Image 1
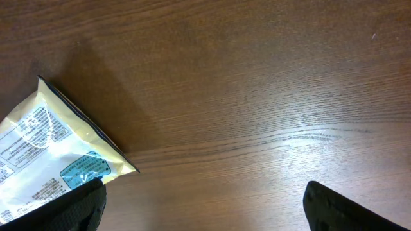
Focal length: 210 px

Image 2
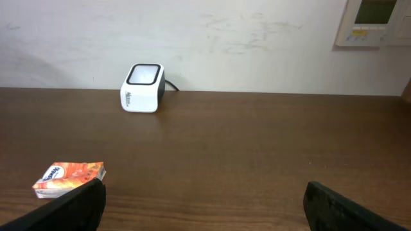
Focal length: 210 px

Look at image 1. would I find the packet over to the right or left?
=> left
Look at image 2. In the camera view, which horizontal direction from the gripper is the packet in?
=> left
